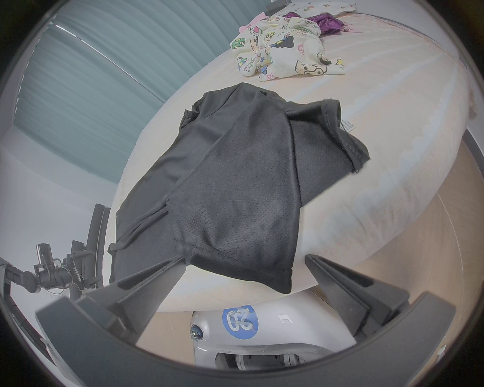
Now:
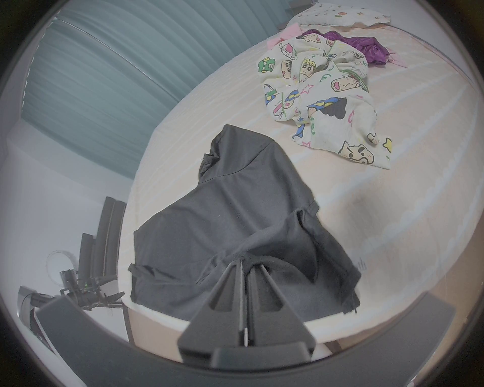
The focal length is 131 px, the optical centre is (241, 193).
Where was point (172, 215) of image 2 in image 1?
[153, 174]
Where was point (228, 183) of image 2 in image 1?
[205, 121]
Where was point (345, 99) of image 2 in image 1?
[292, 36]
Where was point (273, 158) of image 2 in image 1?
[243, 91]
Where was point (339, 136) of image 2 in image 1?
[293, 58]
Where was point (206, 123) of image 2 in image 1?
[189, 100]
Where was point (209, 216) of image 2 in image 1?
[186, 152]
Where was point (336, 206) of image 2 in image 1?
[302, 100]
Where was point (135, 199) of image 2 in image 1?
[122, 188]
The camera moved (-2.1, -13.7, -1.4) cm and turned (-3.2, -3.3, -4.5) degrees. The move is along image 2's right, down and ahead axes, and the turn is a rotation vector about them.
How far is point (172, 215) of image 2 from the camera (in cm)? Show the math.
In image 1: (153, 174)
Lens distortion: too large to triangulate
Estimated depth ≈ 31.0 cm
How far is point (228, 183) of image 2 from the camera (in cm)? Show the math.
In image 1: (205, 121)
Lens distortion: too large to triangulate
Estimated depth ≈ 23.8 cm
